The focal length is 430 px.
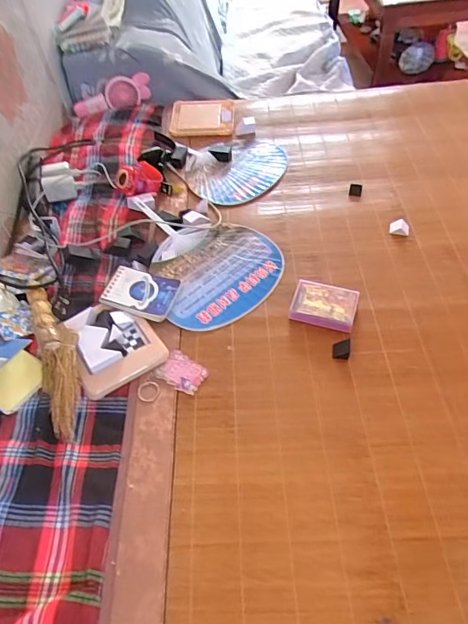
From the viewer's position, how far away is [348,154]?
0.91 meters

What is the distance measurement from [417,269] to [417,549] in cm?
42.0

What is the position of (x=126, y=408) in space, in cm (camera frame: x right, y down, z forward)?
(-14.8, 13.2, 58.2)

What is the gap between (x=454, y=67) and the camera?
217.9 centimetres

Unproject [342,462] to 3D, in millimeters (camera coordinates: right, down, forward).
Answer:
(134, 185, 524)

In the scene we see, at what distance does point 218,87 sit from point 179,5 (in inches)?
20.18

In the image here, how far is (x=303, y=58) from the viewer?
170.4 cm

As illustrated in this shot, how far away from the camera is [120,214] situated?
0.82 m

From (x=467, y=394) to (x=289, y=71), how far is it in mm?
1538

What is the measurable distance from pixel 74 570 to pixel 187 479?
0.15 metres

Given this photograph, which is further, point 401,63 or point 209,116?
point 401,63

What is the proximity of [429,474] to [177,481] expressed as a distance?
0.30 meters

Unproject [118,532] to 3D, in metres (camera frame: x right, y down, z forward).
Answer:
(-0.131, 0.249, 0.480)

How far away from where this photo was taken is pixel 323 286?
0.67m

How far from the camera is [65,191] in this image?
86.6cm

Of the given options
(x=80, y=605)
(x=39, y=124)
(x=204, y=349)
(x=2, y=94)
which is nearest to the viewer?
(x=80, y=605)

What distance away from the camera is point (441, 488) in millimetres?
496

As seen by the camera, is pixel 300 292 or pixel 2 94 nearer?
pixel 300 292

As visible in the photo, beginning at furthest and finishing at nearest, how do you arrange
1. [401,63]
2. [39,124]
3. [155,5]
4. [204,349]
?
[401,63]
[155,5]
[39,124]
[204,349]

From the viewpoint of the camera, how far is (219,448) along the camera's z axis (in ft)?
1.77

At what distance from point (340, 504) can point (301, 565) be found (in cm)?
7.9

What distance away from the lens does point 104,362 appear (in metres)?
0.60

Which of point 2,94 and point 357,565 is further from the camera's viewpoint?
point 2,94
